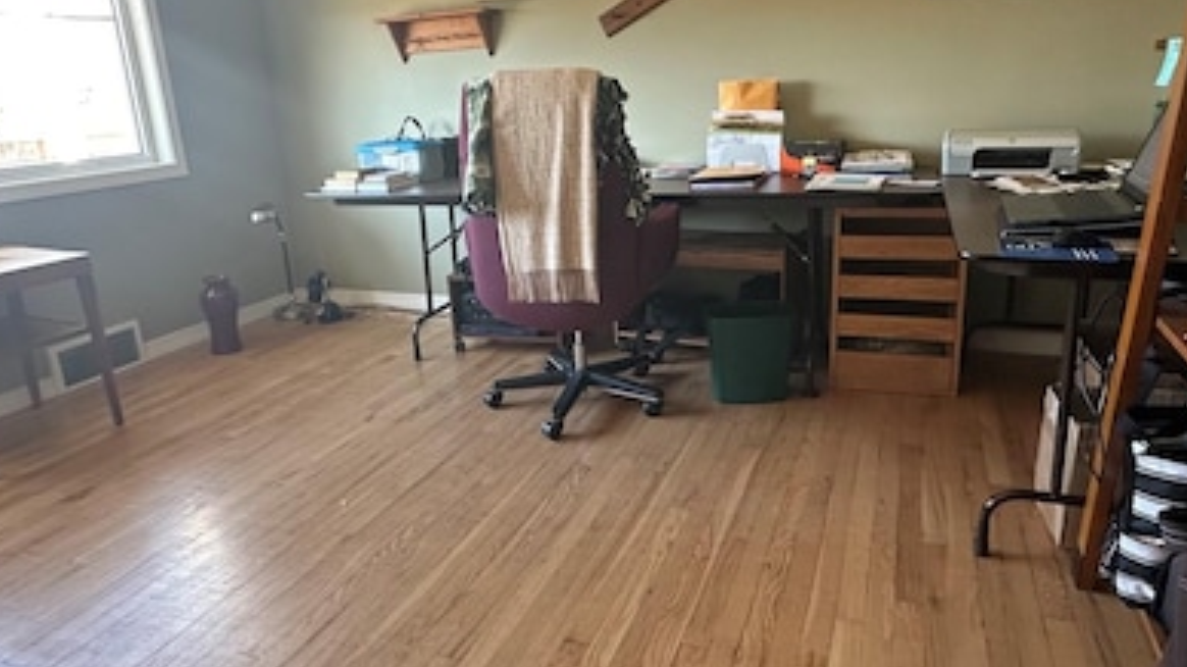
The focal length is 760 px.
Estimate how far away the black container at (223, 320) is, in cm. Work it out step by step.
Edges: (215, 275), (227, 355)
Actual span: about 38.2 cm
Span in the image = sqrt((227 - 215)^2 + (355 - 275)^2) = 81 px
Distance = focal length * actual span / span in the image = 760 * 38.2 / 81 = 358.4 cm
